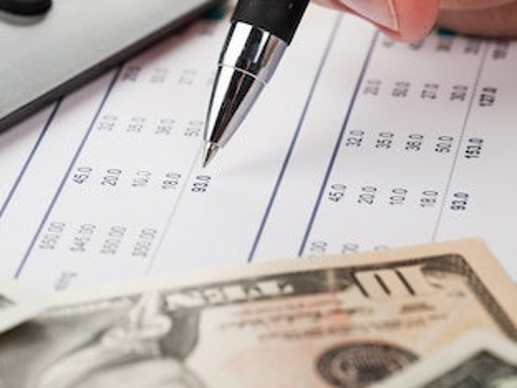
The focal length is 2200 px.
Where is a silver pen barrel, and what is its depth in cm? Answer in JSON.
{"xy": [239, 82], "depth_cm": 35.0}
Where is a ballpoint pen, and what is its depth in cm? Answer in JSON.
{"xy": [272, 10], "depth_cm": 35.2}
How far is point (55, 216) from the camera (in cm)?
34.3
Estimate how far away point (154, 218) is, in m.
0.342
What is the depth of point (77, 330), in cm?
31.7
